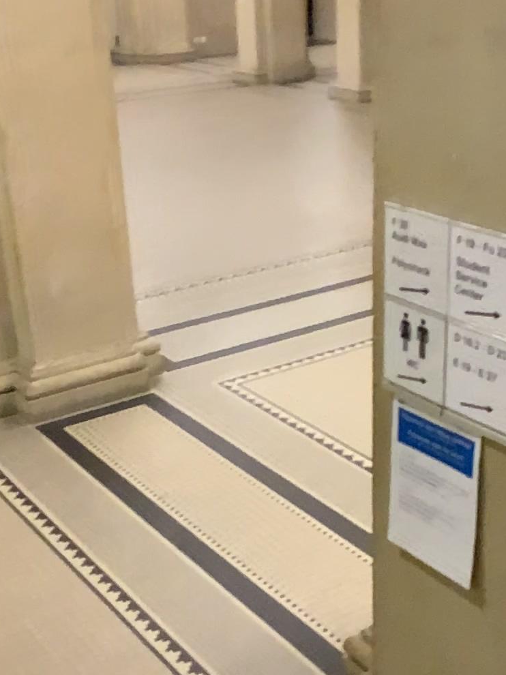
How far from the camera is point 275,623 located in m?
3.98

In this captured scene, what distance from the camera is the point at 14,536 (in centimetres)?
466

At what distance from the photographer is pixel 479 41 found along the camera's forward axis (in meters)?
2.10

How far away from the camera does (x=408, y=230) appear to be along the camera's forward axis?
94.7 inches

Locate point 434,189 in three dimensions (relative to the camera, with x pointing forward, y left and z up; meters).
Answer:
(2.30, -0.39, 0.31)

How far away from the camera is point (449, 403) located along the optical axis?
95.3 inches

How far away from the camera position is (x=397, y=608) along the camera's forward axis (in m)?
2.77

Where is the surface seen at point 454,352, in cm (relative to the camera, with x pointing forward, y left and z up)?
(237, -45, -3)

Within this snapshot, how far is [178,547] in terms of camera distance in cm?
451

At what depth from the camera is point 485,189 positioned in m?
2.17

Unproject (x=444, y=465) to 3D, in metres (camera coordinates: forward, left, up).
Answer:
(2.47, -0.44, -0.30)

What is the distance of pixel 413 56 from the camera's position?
2261 mm
